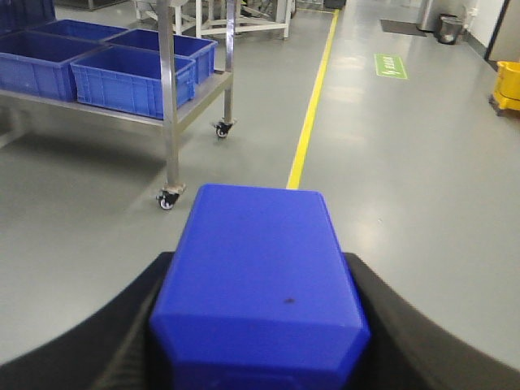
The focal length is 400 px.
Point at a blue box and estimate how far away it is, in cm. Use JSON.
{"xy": [258, 312], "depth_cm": 8.4}
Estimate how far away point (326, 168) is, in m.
2.126
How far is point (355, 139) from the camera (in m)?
2.449
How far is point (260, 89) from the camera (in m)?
3.002
